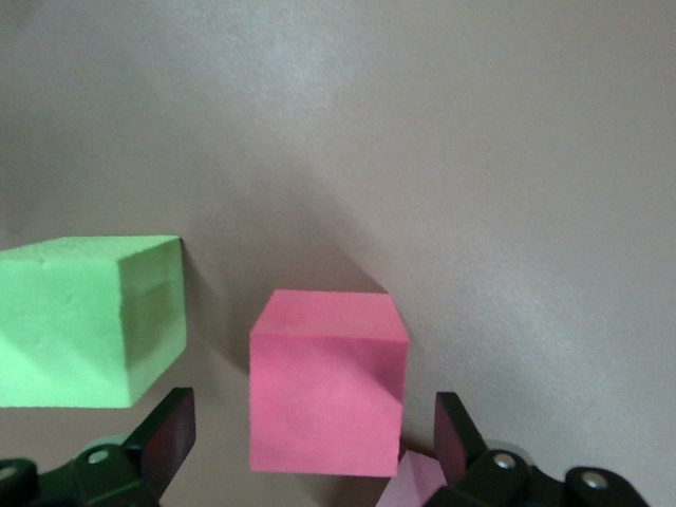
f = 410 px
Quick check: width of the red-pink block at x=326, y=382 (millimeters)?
approximately 59 millimeters

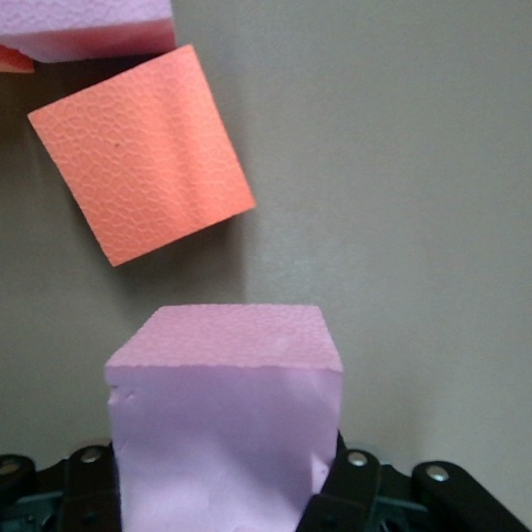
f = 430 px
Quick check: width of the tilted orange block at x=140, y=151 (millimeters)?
approximately 57 millimeters

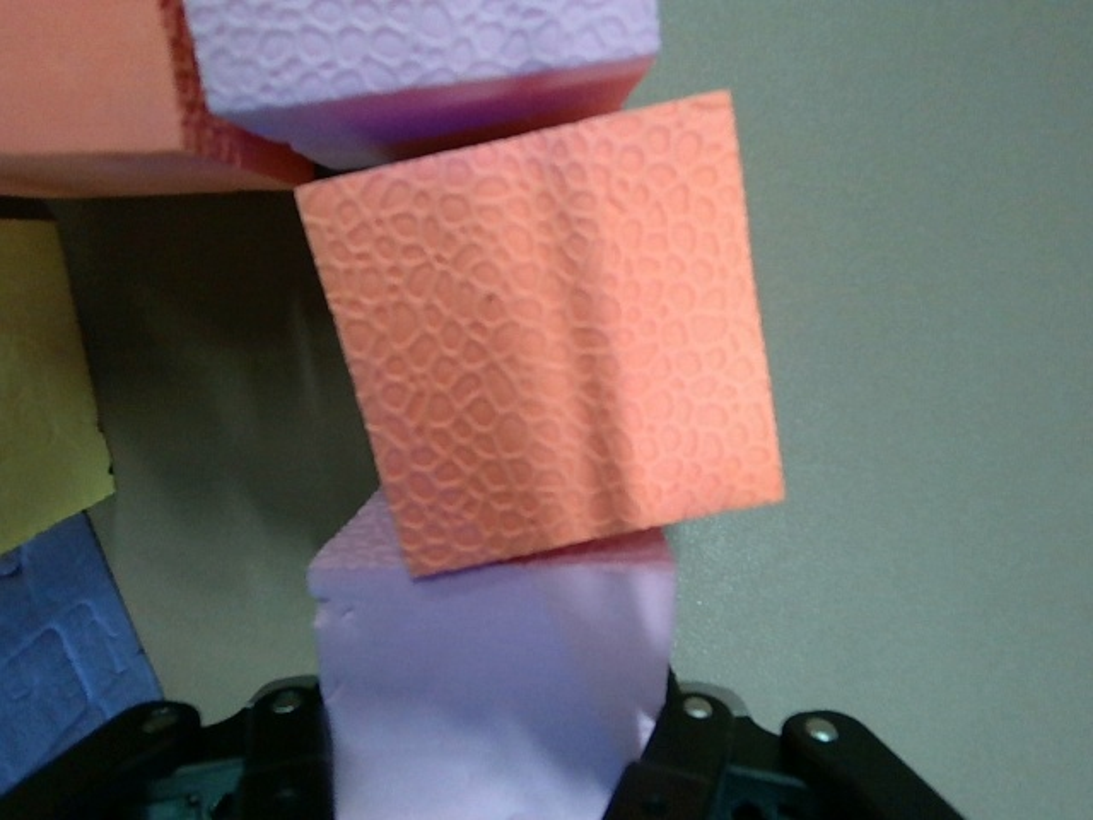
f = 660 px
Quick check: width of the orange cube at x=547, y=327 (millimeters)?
approximately 57 millimeters

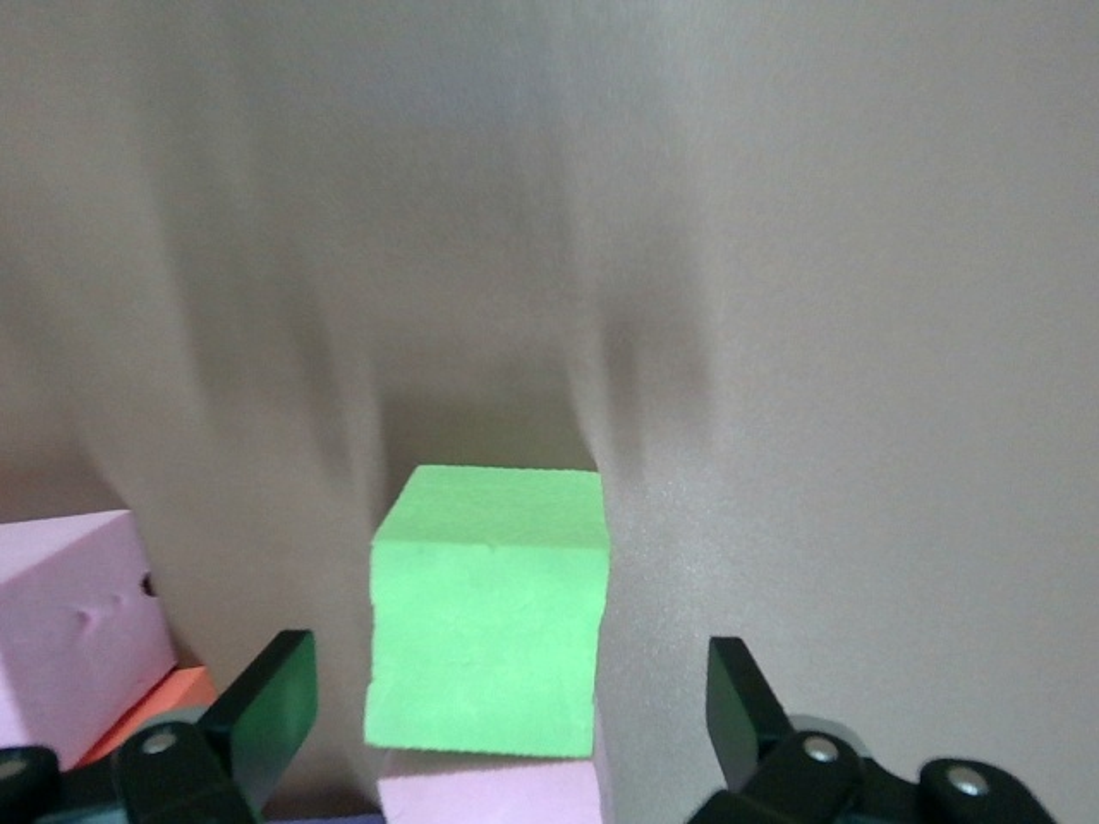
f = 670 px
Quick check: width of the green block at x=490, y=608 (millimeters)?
approximately 53 millimeters

